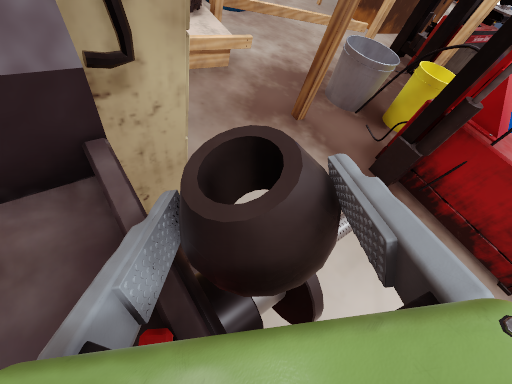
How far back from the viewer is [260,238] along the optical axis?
0.314 feet

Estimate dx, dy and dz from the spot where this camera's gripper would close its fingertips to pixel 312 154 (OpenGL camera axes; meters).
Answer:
(0.376, 0.246, -1.465)

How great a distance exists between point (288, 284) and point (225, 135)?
3.06 inches

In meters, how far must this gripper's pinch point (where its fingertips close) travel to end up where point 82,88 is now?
0.14

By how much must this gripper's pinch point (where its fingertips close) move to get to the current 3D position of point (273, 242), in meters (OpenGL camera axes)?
(0.008, -0.023, 0.049)

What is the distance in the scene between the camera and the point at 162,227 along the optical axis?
118 mm

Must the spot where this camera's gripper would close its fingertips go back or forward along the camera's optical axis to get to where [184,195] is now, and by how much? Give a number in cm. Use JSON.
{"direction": "back", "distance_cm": 4.1}

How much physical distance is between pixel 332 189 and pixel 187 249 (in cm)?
7.8

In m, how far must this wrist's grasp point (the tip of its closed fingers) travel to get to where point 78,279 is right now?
0.14

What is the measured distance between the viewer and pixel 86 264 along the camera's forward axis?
177mm

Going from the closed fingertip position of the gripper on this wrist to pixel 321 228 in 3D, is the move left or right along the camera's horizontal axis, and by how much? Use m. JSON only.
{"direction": "right", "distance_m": 0.030}

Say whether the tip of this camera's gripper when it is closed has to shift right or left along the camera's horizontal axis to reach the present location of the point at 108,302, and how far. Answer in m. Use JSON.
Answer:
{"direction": "left", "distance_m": 0.048}

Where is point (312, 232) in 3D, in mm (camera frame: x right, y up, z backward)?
(24, -17, -104)

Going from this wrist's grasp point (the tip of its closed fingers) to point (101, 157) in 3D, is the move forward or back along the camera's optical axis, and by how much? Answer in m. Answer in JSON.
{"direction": "forward", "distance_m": 0.051}

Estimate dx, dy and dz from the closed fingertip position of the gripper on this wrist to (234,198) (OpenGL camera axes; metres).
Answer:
(-0.012, -0.007, -0.005)

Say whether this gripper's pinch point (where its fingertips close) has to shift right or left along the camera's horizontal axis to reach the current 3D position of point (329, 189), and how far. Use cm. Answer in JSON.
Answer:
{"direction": "right", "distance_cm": 3.7}

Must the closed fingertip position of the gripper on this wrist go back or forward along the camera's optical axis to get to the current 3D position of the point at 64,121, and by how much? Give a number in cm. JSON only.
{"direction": "forward", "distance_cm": 3.7}

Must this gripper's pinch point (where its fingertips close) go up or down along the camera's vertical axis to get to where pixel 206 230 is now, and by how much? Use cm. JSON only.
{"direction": "down", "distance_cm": 1.9}

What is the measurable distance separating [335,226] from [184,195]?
0.232 ft

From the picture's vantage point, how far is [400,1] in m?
3.22
